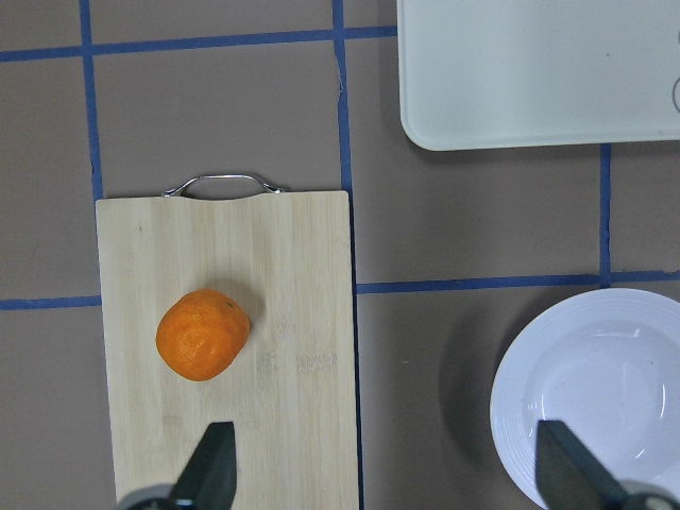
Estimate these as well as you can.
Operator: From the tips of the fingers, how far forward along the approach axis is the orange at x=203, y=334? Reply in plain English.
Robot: About 25.6 cm along the axis.
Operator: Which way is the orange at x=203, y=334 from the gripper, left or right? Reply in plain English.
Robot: My answer: left.
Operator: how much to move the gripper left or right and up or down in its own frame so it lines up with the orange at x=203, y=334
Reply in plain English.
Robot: Move the gripper 13.1 cm left and 3.6 cm down.
